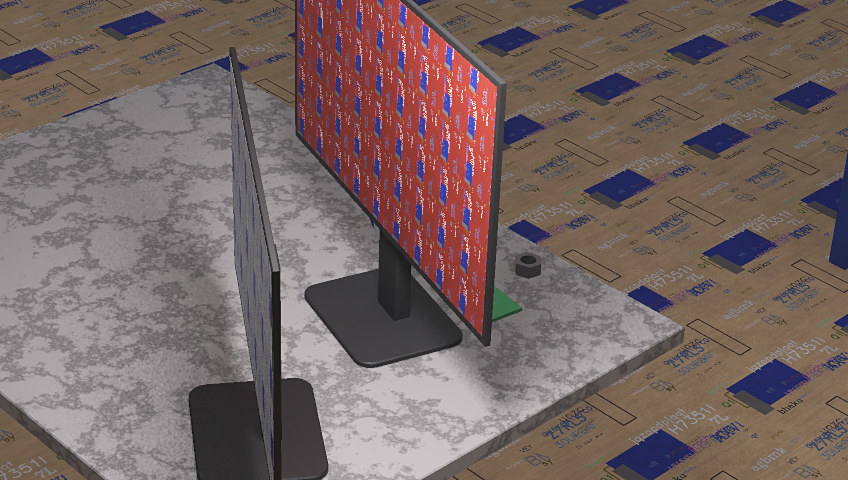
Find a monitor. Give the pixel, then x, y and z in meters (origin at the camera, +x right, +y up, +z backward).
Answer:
[403,170], at (-0.028, 0.094, -2.577)

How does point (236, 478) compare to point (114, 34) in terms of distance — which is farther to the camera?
point (114, 34)

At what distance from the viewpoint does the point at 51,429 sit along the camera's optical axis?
8.288ft

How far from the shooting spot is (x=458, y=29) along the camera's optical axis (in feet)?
17.23

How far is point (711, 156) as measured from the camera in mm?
4688

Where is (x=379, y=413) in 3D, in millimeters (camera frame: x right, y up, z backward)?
(-60, -236, -2579)

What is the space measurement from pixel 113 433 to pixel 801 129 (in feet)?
8.96

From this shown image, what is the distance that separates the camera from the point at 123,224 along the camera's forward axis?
116.94 inches

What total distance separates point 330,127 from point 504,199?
172.5 centimetres

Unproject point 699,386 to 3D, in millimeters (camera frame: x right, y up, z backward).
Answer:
(561, -298, -3870)

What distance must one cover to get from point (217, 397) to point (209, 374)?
6.9cm

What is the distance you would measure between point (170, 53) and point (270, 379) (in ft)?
9.85

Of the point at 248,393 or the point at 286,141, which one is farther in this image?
the point at 286,141

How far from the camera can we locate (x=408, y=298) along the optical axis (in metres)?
2.74

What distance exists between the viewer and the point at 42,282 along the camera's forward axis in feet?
9.27

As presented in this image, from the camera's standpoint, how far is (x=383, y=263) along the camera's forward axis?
2740 mm

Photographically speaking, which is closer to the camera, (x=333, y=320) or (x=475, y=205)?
(x=475, y=205)

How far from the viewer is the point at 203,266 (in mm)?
2876
